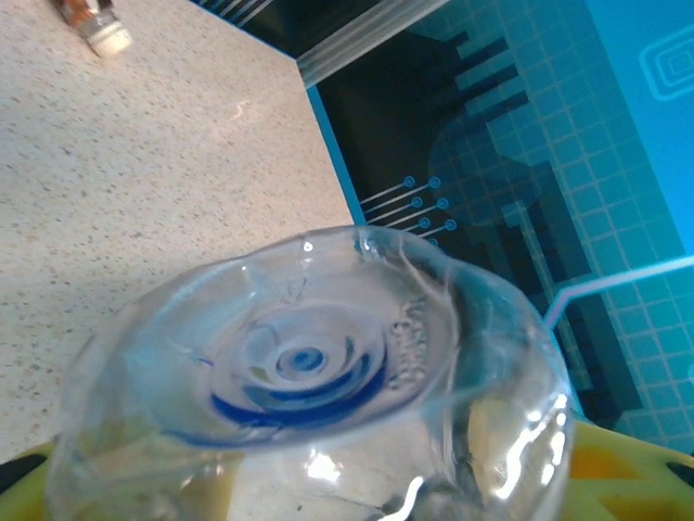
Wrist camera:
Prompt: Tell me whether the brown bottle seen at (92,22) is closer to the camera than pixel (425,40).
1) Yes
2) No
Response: 1)

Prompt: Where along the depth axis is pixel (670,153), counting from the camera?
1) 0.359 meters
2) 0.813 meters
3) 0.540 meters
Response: 3)

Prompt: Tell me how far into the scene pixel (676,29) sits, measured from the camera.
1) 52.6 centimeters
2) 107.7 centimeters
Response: 1)

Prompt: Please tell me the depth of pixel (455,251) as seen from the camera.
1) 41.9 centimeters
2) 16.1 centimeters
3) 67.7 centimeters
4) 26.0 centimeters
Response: 3)

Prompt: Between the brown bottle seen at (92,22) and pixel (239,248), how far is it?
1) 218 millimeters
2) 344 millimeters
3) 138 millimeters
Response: 1)

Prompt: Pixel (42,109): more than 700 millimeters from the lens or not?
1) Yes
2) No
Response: 2)

